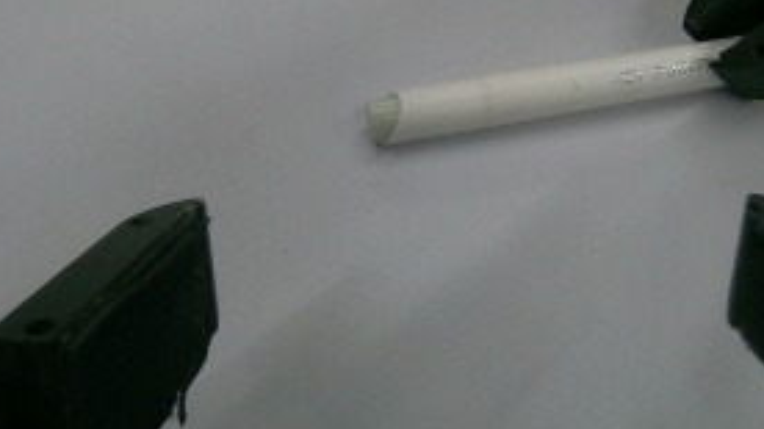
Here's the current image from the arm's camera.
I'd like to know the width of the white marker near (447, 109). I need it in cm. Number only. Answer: 1.2
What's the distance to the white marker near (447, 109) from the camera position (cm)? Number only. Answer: 14.9
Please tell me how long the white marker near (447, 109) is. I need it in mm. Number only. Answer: 88
